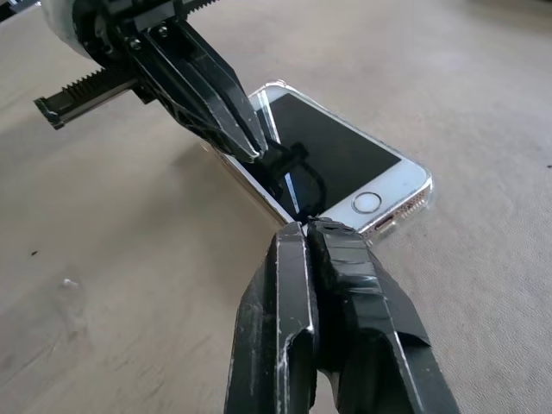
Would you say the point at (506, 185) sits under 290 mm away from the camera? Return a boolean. true
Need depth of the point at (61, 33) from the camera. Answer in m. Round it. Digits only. 0.15
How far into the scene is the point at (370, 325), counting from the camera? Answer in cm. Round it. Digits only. 6
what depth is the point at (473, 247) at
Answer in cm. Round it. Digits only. 13
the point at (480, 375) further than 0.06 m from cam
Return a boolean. true
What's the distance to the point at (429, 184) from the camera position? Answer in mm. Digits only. 142
